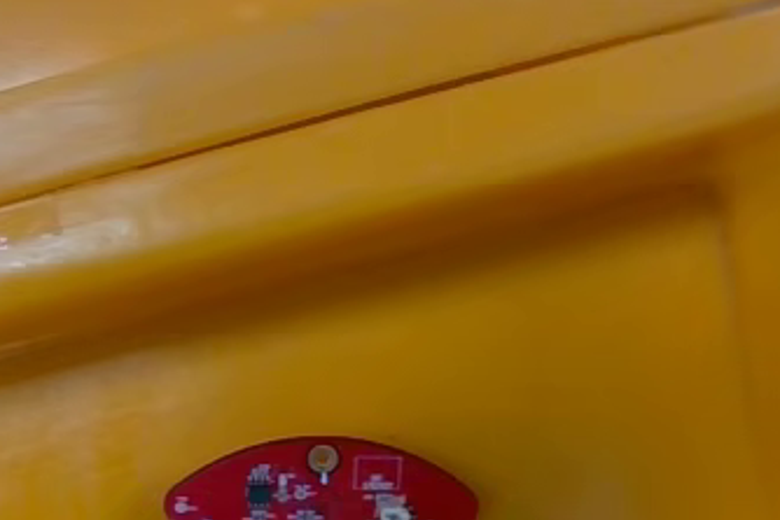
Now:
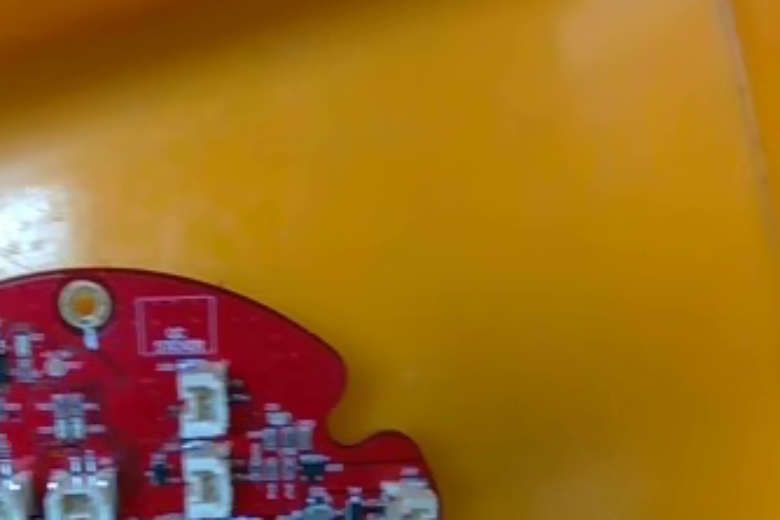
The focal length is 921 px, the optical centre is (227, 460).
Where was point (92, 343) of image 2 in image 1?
[324, 481]
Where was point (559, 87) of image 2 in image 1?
[619, 323]
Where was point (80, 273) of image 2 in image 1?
[322, 440]
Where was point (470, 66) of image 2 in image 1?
[563, 308]
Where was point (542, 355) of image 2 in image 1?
[597, 490]
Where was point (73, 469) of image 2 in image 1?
out of view
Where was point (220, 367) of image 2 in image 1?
[402, 499]
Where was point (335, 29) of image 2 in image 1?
[478, 281]
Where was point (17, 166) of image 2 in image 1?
[271, 358]
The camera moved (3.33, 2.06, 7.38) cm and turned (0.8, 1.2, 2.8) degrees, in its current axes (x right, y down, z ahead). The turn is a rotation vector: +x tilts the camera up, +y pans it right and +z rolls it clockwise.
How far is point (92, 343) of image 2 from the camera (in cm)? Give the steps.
Same point in image 1: (324, 481)
Lens distortion: small
Corrected for the turn = (324, 481) rotated by (-0.8, -1.2, -2.8) degrees = (306, 490)
Parallax in x = 306 - 92 = 214 px
Pixels from centre = 306 - 227 = 79 px
Depth = (focal length * move right - pixels from centre * move ahead) / parallax = (921 * 3.33 - 79 * 7.38) / 214 = (3066.93 - 583.02) / 214 = 2483.91 / 214 = 11.6 cm
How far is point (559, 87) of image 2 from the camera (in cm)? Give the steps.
Same point in image 1: (619, 323)
Lens distortion: small
Corrected for the turn = (619, 323) rotated by (-0.8, -1.2, -2.8) degrees = (589, 319)
Parallax in y = 319 - 87 = 232 px
Pixels from centre = 319 - 460 = -141 px
Depth = (focal length * move down - pixels from centre * move ahead) / parallax = (921 * 2.06 - (-141) * 7.38) / 232 = (1897.26 - (-1040.58)) / 232 = 2937.84 / 232 = 12.7 cm
